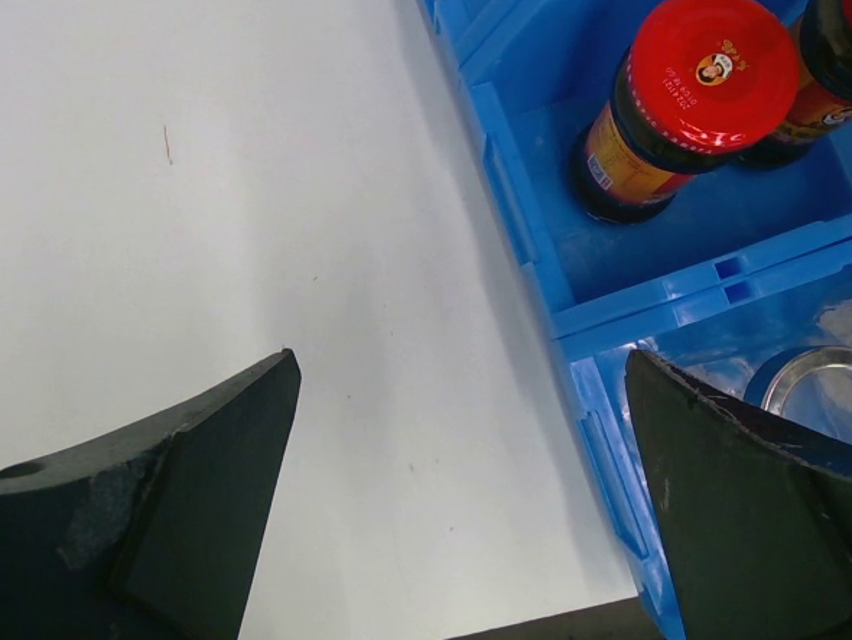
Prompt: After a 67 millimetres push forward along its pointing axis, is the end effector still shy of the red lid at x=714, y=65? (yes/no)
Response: yes

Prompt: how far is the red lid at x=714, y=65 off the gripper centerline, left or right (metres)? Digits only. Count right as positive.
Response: 0.098

